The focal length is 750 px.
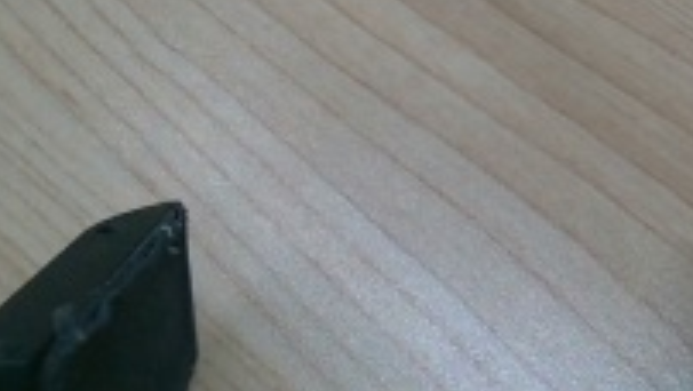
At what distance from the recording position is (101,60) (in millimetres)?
133

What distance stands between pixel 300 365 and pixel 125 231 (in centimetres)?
3.4

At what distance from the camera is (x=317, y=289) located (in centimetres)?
10.8

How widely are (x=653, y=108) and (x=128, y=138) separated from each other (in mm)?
85

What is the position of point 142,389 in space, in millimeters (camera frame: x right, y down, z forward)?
(-19, 19, 73)

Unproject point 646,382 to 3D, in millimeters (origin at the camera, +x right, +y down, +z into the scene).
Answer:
(41, 25, 97)

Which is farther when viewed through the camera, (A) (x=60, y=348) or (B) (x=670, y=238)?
(B) (x=670, y=238)

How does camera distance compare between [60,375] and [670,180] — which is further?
[670,180]

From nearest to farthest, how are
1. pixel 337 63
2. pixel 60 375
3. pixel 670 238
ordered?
pixel 60 375, pixel 670 238, pixel 337 63

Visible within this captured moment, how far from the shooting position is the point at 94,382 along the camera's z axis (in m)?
0.064

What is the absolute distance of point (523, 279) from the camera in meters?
0.106

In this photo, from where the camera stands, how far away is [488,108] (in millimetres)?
121

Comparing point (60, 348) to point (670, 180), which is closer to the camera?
point (60, 348)

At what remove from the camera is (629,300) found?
0.338ft

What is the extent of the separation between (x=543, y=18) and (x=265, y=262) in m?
0.064

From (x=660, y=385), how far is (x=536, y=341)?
17mm

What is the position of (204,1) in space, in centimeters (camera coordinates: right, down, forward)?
(-2.5, -3.5, 13.7)

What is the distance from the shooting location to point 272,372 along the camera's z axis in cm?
10.3

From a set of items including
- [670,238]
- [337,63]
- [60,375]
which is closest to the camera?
[60,375]

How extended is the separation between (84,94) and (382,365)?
6.9 cm

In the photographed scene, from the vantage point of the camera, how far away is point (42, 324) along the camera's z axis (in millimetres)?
62

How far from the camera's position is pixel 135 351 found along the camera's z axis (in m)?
0.072
